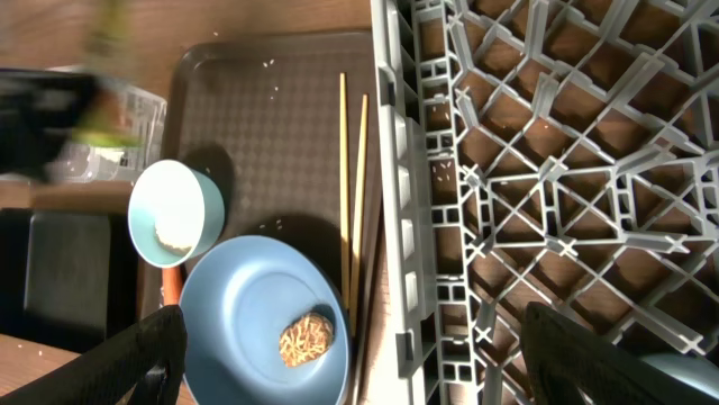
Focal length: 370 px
how much further forward from fingertips to the small light-blue cup near (169, 185)
A rough figure will do. Use a full sentence. Depth-wise, along the approach, the small light-blue cup near (169, 185) lies in front of the fingers by 33 centimeters.
Tell me the sideways distance I'd have to cover to line up with the small light-blue cup near (169, 185). A rough figure will do. Use a full sentence. I need to move sideways to line up with the small light-blue cup near (169, 185), and the move is 22 centimeters left.
